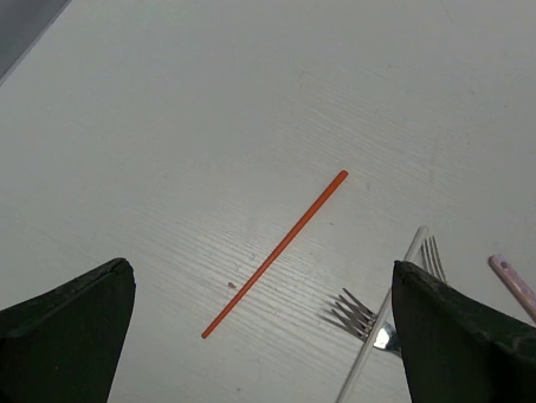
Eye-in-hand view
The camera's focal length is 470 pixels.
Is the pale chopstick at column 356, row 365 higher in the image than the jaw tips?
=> No.
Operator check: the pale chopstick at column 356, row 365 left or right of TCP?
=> right
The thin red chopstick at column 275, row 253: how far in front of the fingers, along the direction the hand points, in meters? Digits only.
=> 0.141
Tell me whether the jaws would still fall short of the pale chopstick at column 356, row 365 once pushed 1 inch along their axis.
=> Yes.
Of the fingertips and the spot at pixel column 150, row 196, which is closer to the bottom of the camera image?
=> The fingertips.
